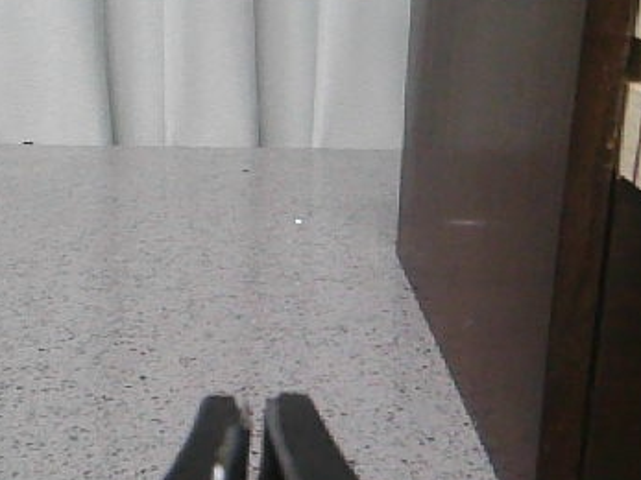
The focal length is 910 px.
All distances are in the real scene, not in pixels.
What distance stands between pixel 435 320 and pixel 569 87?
190 mm

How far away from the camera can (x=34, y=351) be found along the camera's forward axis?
0.393 meters

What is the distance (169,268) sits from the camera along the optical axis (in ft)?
1.605

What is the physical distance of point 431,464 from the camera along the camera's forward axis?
322 millimetres

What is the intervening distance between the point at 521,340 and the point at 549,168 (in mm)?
58

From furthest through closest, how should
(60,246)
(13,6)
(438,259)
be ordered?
(13,6) → (60,246) → (438,259)

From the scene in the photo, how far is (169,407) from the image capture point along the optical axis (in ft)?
1.155

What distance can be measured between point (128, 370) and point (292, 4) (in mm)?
431

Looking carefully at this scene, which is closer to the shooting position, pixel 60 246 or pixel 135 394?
pixel 135 394

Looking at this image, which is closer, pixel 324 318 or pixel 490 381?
pixel 490 381

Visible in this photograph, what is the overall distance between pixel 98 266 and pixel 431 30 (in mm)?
215

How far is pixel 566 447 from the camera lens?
0.271 metres

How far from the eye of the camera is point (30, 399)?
354 millimetres

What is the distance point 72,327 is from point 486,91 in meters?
0.217

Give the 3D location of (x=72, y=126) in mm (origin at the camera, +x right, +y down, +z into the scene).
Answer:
(-205, -94, 738)

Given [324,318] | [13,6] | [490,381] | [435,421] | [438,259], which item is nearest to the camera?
[490,381]

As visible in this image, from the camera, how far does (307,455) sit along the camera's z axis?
0.096m

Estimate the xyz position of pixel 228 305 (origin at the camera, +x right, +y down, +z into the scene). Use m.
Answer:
(-0.045, 0.032, 0.447)

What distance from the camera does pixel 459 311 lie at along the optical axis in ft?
1.202

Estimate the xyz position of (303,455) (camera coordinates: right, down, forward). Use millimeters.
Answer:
(-2, 22, 96)

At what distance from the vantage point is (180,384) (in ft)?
1.212

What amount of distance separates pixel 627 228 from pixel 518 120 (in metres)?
0.053

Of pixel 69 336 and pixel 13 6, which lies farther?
pixel 13 6
